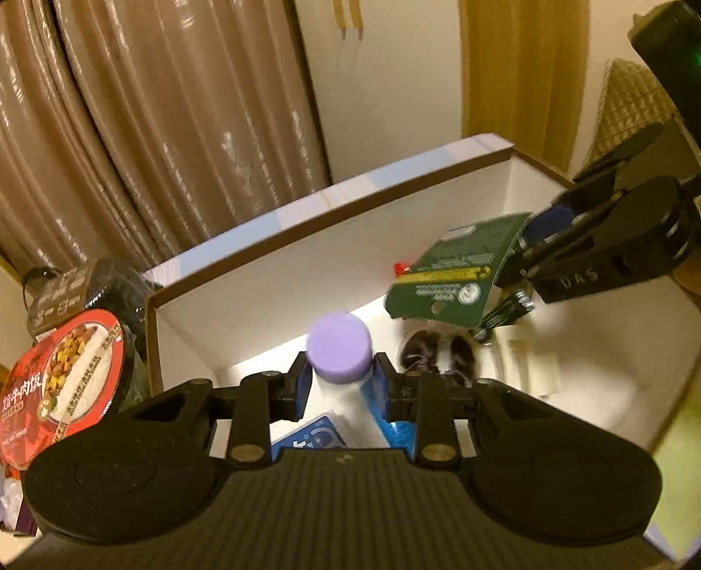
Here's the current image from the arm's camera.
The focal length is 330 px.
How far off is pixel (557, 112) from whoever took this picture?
About 616 millimetres.
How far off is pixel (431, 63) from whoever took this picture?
About 513 millimetres.
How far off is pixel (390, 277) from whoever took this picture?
About 295 millimetres.
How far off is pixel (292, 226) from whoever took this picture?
About 220 millimetres.
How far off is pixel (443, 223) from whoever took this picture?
About 280 millimetres.
